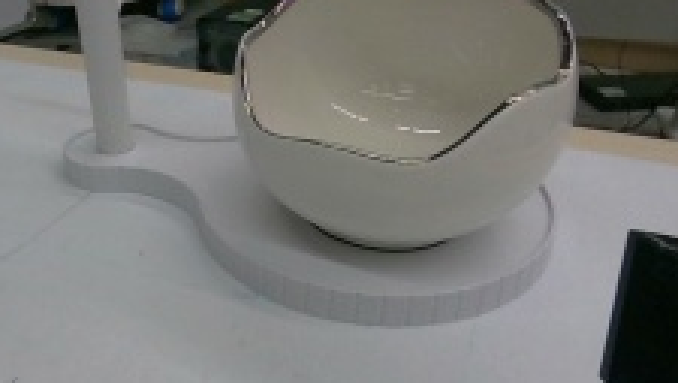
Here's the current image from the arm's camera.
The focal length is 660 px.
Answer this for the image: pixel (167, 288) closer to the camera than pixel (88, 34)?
Yes
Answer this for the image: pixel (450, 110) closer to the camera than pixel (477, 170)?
No
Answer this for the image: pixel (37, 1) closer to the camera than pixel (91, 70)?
No
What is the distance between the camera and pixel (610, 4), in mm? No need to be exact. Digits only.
2144
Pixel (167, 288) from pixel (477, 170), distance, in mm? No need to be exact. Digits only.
133
